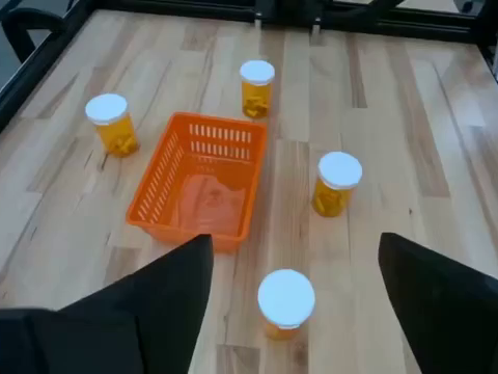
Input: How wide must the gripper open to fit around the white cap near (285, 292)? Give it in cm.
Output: 5 cm
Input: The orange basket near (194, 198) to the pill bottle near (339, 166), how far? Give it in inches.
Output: 7 in
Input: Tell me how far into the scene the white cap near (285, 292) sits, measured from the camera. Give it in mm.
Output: 267 mm
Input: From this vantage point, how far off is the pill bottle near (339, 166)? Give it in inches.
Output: 14 in
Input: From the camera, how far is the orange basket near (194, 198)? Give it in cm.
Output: 39 cm
